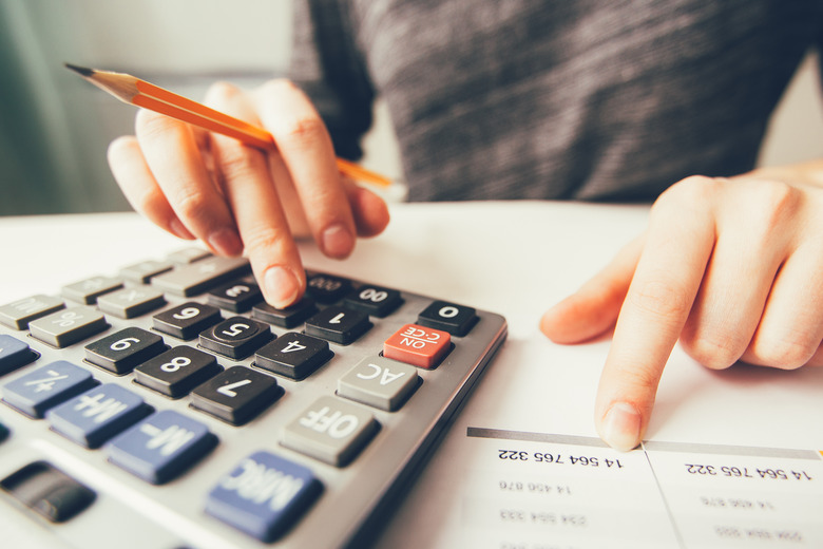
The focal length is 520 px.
**Can you estimate how wide the blue button at 264,495 actually is in inches? Just the number.**
0.7

**Actual length of the number key at 236,395, please. (in inches) Just the number.**
0.7

**How far into the scene is the gray button at 201,276, counting from the camera in inches? Just the number.**
5.8

**Let me know the depth of the blue button at 264,495. (in inches) Just the number.**
3.0

**Determine the distance from the blue button at 264,495 to the number key at 236,395. (in inches) Just the number.**
0.9

